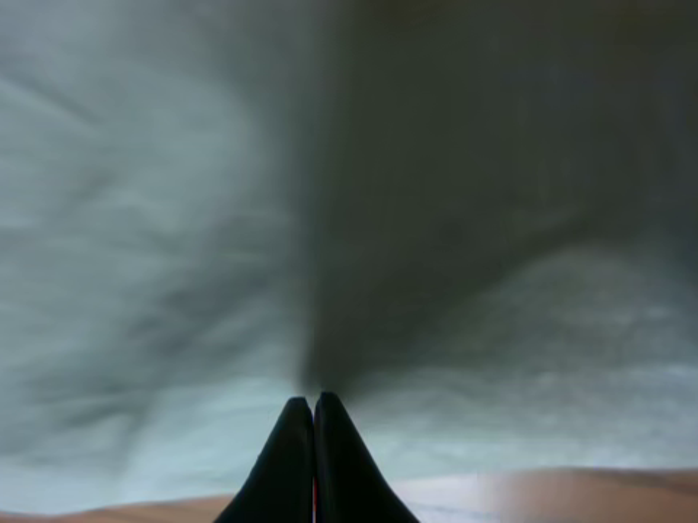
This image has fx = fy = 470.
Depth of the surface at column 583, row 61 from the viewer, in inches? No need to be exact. 4 in.
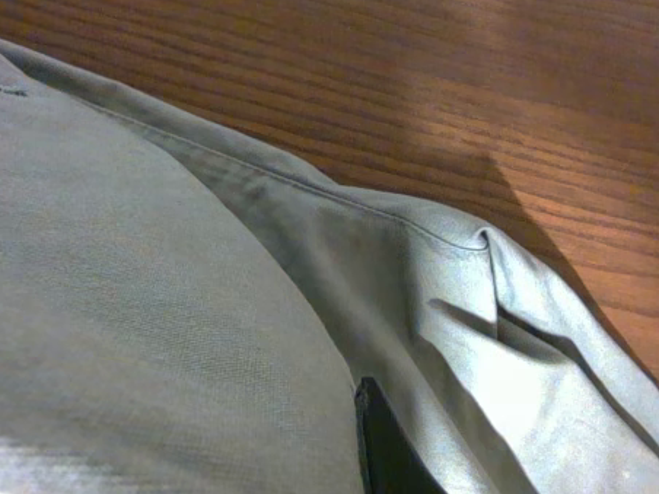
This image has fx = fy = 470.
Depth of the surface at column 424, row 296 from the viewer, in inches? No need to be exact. 8 in.
